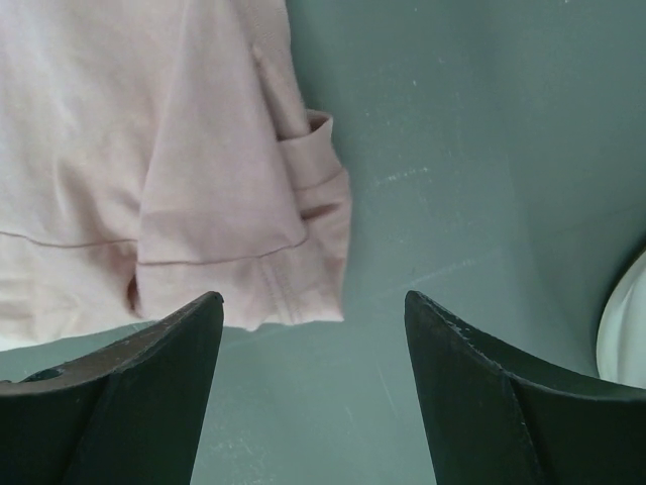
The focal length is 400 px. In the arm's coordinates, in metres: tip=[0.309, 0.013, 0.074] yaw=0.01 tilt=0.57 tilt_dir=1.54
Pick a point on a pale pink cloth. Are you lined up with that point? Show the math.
Pale pink cloth: pixel (172, 174)
Spot straight below the gripper: (312, 256)
Error right in the image ≈ -0.063 m
Error up in the image ≈ 0.042 m
Image right, in the arm's axes = (cos(yaw), sin(yaw)) = (cos(0.01), sin(0.01)) = (1.000, 0.010)
Image up, in the arm's axes = (-sin(yaw), cos(yaw)) = (-0.010, 1.000)
Move = error right × image right + error up × image up = -0.063 × (1.000, 0.010) + 0.042 × (-0.010, 1.000) = (-0.063, 0.041) m
Target = tip + move = (0.309, 0.013) + (-0.063, 0.041) = (0.246, 0.054) m
Length of the move = √((-0.063)² + 0.041²) = 0.075 m
Lined up (within 0.02 m)? 0.075 ≥ 0.02, so no
